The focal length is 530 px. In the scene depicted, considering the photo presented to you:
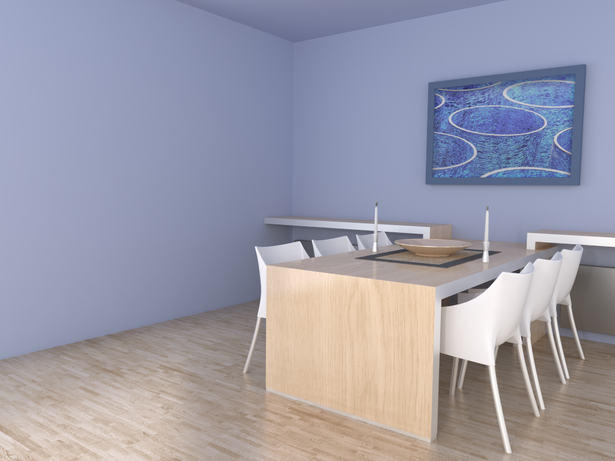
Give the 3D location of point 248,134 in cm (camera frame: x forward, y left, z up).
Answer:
(523, 57, 94)

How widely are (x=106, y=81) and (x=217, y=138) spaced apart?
117cm

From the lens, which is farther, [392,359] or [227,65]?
[227,65]

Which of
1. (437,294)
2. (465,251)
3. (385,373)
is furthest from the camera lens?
(465,251)

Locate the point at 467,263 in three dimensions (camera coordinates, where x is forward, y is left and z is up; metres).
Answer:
(3.11, -0.94, -0.19)

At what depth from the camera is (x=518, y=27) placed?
14.1 ft

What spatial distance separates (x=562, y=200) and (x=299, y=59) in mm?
3002

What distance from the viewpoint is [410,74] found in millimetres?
4901

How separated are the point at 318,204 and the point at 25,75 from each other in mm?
2982

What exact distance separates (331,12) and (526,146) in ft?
6.67

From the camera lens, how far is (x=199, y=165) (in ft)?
15.6

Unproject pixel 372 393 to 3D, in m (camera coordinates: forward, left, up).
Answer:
(2.59, -0.32, -0.79)

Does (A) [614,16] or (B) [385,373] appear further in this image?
(A) [614,16]

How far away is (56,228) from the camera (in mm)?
3745

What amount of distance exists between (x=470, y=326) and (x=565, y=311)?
212cm

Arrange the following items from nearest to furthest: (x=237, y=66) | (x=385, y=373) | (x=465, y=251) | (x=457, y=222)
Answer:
1. (x=385, y=373)
2. (x=465, y=251)
3. (x=457, y=222)
4. (x=237, y=66)

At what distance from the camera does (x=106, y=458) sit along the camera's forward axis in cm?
225

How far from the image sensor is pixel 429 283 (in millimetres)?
2446

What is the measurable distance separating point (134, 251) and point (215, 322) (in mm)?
898

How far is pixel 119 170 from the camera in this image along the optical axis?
4.12 metres

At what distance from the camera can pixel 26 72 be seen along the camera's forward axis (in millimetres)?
3524

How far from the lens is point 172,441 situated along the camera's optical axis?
2407 mm

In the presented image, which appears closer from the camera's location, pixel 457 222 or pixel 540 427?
pixel 540 427
